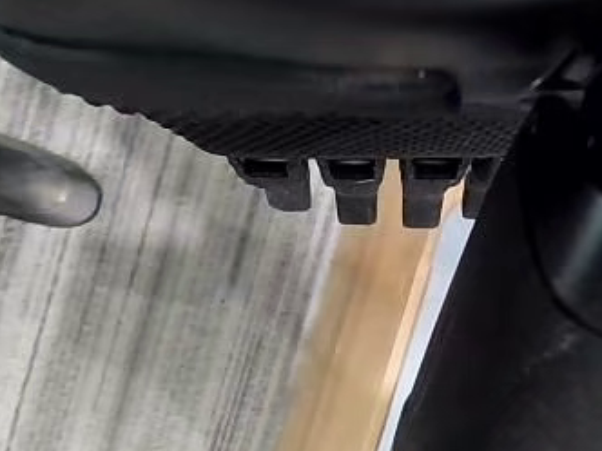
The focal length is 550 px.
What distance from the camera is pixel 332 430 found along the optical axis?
0.556m

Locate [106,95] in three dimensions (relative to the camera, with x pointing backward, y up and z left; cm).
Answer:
(-7.4, 1.6, 2.3)

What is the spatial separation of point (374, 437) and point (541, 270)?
47.1 centimetres

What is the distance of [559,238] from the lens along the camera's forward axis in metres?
0.062

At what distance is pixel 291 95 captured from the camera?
0.231 feet

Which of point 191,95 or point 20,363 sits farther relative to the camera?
point 20,363

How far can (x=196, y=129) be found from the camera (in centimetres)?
9.7

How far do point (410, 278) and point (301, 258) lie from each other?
5.56 inches

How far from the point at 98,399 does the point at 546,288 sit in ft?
1.931

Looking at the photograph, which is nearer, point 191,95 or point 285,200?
point 191,95

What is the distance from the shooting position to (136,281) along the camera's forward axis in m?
0.578

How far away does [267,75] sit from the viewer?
67 millimetres

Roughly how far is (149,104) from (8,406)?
1.914 feet

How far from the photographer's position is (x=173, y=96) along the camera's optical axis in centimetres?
7.3

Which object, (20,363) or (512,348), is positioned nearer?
(512,348)

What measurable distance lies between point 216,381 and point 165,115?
0.548m

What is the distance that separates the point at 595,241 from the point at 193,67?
0.050 metres

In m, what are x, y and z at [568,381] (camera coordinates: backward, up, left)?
(-0.065, -0.020, -0.034)

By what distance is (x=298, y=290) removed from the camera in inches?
23.96

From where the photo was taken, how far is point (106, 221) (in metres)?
0.567

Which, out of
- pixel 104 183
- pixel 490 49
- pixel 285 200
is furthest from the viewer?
pixel 104 183

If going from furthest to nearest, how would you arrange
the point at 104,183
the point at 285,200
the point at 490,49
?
the point at 104,183 > the point at 285,200 > the point at 490,49

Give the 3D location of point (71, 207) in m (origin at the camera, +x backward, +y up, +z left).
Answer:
(-0.555, 0.015, 0.206)
